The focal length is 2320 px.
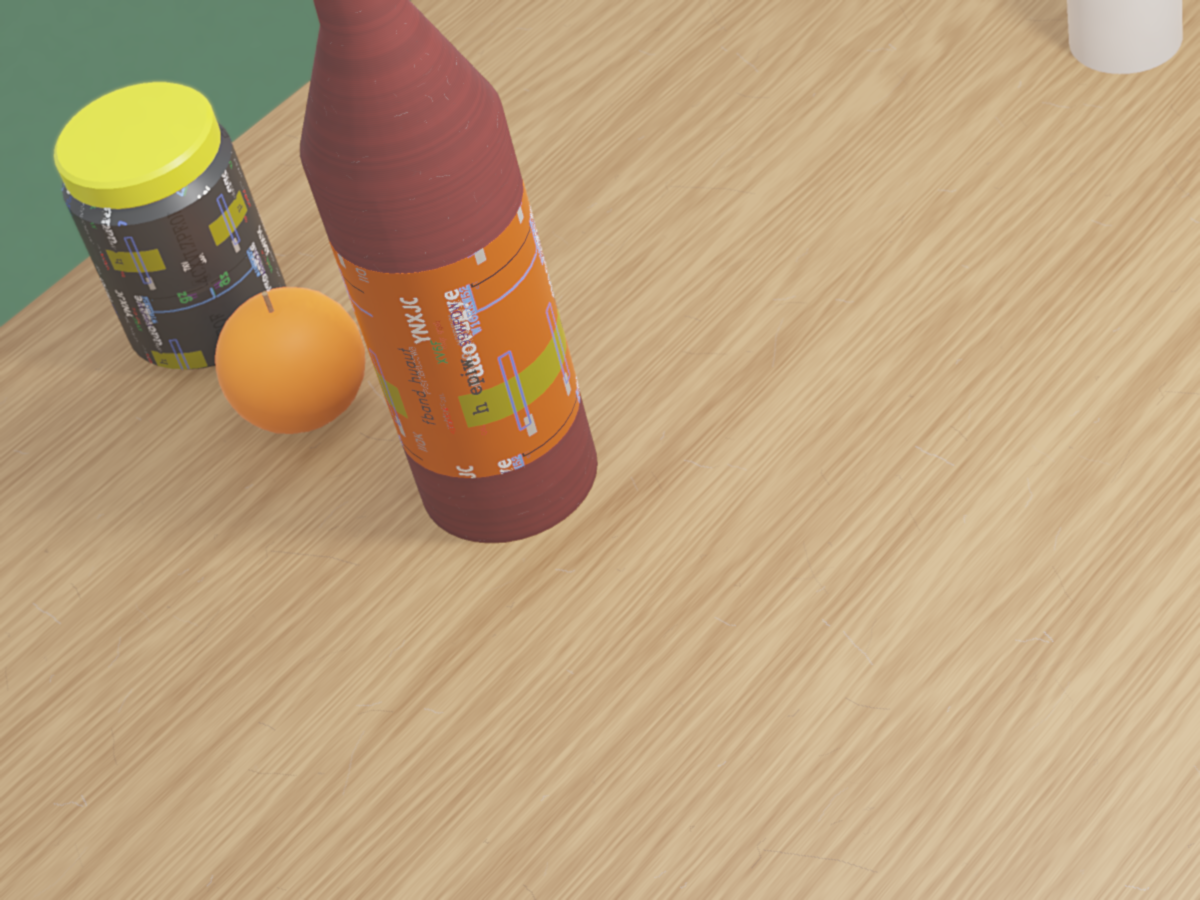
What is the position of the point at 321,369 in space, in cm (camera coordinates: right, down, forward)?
(-11.7, -3.4, 97.6)

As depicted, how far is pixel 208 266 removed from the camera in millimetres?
1012

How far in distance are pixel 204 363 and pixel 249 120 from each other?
5.675 feet

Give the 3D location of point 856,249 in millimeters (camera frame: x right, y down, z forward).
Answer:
(114, -89, 1029)

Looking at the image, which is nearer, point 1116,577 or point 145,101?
point 1116,577

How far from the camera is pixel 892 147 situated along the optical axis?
1.073m

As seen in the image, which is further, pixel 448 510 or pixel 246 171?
pixel 246 171

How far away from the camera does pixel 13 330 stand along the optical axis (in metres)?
1.100

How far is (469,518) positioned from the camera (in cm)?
93.9

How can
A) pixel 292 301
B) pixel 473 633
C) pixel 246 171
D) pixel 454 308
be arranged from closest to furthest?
pixel 454 308 → pixel 473 633 → pixel 292 301 → pixel 246 171

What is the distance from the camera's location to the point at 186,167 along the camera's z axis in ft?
3.222

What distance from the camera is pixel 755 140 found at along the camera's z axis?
1.095 m

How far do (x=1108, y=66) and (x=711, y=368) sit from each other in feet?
0.825

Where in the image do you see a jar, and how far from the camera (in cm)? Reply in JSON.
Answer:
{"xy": [165, 219], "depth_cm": 98.7}

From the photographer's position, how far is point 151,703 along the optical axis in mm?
922

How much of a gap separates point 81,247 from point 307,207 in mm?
1561

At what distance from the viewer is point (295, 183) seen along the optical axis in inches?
44.79

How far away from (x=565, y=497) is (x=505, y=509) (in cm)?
2.7
